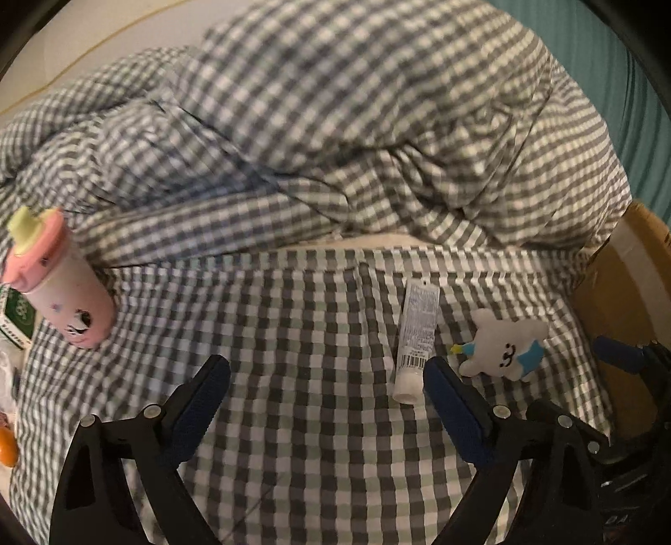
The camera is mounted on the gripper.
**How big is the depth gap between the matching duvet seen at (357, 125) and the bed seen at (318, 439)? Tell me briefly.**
Estimated 3.7 cm.

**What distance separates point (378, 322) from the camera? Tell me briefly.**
Around 20.0 cm.

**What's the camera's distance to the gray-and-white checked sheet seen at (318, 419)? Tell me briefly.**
Depth: 15.6 cm.

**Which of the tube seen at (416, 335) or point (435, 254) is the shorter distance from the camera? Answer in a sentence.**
It looks like the tube seen at (416, 335) is nearer.

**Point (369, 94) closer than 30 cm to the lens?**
Yep

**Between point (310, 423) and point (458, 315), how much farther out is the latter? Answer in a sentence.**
It's 4.9 cm deeper.

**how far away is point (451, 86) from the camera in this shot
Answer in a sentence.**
It's about 15.1 cm away.

